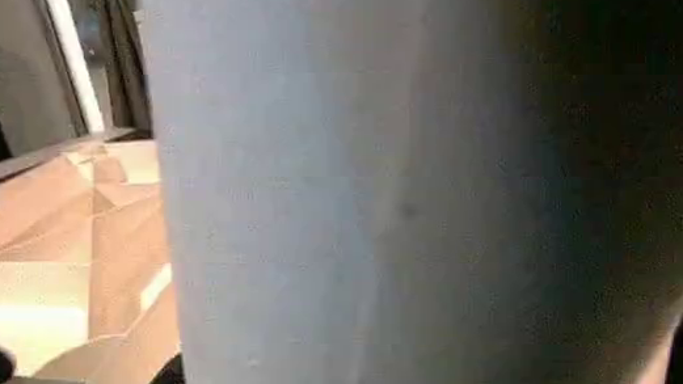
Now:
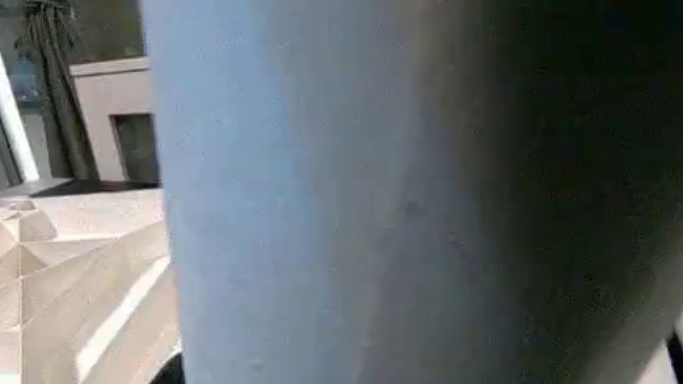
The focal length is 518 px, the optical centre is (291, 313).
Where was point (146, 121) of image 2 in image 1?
hidden
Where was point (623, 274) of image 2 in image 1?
on the gripper
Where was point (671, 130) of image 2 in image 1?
on the gripper
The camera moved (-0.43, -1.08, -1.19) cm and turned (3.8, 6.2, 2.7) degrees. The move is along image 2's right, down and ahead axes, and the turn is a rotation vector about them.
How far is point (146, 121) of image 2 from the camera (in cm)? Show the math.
In image 1: hidden, so can't triangulate
Depth by eye ≈ 100.4 cm
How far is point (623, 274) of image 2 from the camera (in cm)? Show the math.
In image 1: it moves with the camera, so can't triangulate
Depth by eye ≈ 4.3 cm
